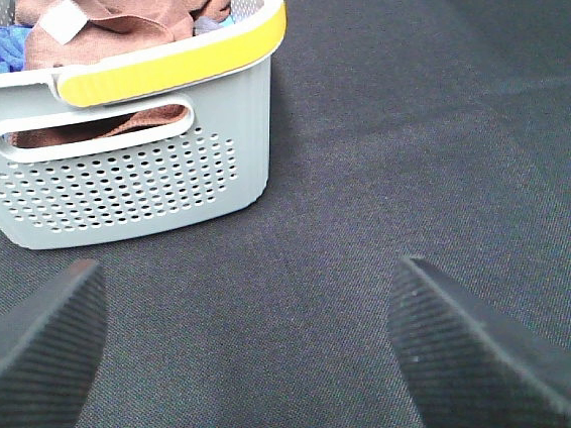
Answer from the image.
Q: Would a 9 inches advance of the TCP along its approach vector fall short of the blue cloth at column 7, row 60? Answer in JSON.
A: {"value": true}
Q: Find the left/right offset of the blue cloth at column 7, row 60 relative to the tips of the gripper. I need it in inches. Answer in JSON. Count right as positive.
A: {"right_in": -8.7}
